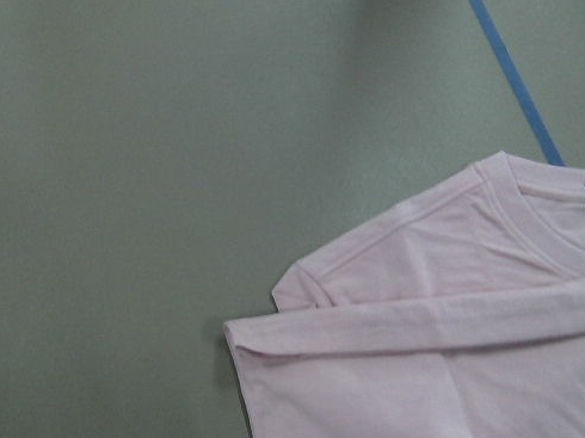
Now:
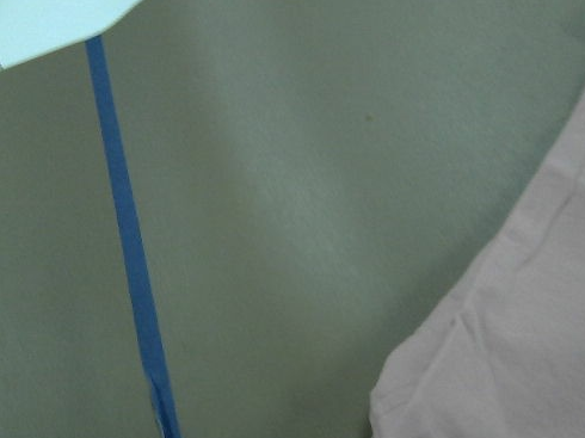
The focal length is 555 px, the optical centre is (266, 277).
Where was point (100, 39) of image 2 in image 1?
out of view
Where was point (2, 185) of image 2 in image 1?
out of view
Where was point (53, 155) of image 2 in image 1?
out of view
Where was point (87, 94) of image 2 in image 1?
out of view
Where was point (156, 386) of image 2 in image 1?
out of view
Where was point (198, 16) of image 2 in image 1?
out of view
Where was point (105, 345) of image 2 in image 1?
out of view
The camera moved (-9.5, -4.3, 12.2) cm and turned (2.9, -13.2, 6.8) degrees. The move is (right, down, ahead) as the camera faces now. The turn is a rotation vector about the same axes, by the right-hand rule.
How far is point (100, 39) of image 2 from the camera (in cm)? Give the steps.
Same point in image 1: out of view, so can't triangulate
Estimated depth ≈ 30.7 cm
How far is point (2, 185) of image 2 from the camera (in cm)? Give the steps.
Same point in image 1: out of view, so can't triangulate
Estimated depth ≈ 27.9 cm
